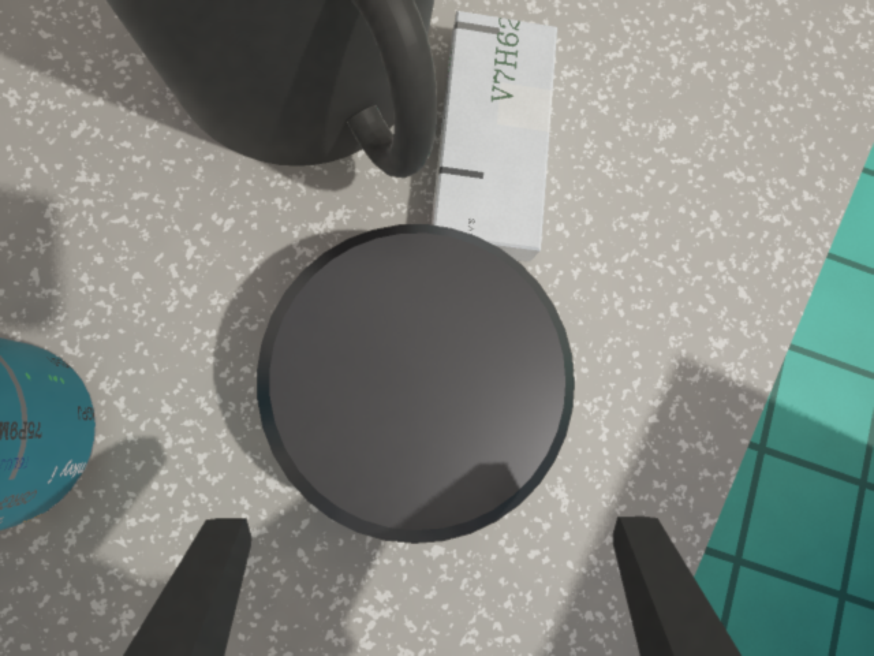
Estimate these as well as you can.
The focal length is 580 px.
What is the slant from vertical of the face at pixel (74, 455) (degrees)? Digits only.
0

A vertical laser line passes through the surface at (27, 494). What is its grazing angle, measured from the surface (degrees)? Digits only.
0

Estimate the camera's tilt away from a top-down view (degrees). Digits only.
11

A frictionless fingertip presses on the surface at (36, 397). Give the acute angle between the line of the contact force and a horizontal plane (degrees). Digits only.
0

